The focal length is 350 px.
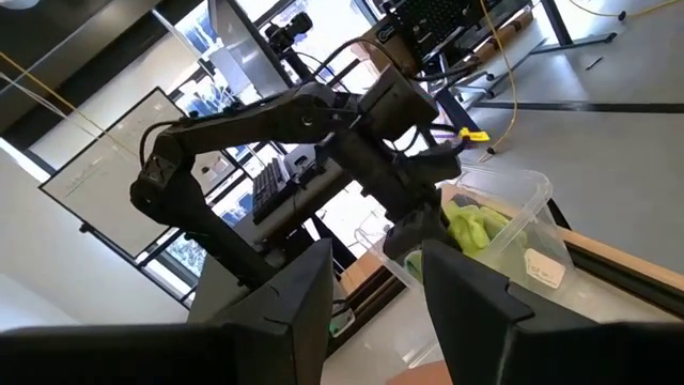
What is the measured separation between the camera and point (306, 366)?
68 mm

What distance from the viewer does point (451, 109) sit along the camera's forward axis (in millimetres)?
2536

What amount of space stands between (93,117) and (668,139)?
4.024 m

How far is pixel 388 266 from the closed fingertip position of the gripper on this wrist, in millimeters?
329

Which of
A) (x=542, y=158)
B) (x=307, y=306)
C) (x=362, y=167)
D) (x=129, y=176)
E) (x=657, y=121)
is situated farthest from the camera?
(x=129, y=176)

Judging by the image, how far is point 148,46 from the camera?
3.057 m

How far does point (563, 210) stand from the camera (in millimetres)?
1649

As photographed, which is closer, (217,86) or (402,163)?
(402,163)

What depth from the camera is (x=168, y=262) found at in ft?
10.408

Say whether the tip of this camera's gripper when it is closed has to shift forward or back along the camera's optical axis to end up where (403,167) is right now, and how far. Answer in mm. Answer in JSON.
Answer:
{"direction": "forward", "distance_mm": 293}

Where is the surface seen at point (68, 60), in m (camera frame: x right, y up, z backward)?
(-2.338, 1.118, -2.880)

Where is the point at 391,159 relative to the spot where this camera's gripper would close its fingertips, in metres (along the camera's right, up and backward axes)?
(0.040, 0.058, -0.294)

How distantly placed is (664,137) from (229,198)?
9.658 ft

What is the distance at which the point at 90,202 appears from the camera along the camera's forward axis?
2798 mm

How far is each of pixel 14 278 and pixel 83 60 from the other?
6.300ft

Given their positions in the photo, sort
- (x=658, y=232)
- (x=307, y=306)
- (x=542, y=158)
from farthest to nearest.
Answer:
1. (x=542, y=158)
2. (x=658, y=232)
3. (x=307, y=306)

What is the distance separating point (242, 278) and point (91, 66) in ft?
11.201

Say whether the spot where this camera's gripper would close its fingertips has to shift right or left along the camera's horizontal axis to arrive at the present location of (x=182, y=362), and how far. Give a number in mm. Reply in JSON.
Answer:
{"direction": "left", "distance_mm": 28}

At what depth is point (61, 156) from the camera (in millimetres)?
3021

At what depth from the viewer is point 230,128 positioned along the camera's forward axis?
40.8 centimetres

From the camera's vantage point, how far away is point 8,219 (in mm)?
2808

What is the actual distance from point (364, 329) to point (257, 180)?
798 mm

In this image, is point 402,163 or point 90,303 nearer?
point 402,163

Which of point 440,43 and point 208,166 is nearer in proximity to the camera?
point 440,43

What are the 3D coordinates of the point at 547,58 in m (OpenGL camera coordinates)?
(1.673, 1.133, -2.880)

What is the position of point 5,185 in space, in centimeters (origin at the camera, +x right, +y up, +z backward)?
(-276.2, 6.7, -277.9)

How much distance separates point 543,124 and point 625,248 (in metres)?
1.163
